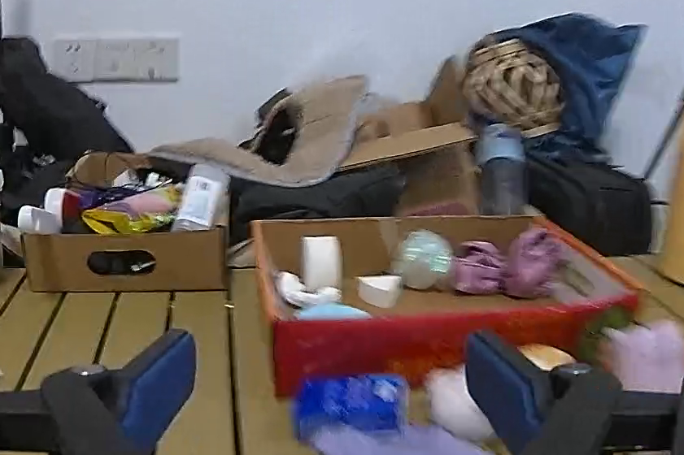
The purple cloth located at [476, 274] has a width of 5.5 centimeters.
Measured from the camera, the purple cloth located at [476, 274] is 62.0 centimeters away.
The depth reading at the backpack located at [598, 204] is 74.4 centimeters.
